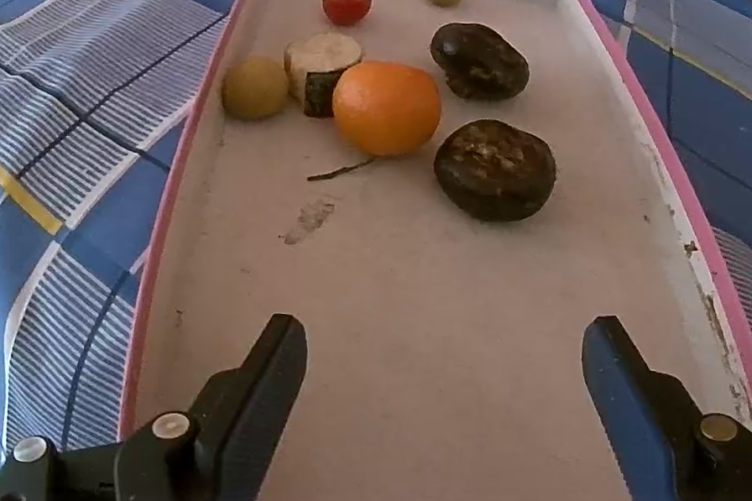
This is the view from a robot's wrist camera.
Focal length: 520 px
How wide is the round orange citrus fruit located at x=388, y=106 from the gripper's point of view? ~0.04 metres
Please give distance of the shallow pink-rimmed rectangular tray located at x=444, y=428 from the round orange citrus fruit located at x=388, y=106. ~0.11 metres
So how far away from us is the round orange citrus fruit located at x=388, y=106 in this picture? ~0.19 metres
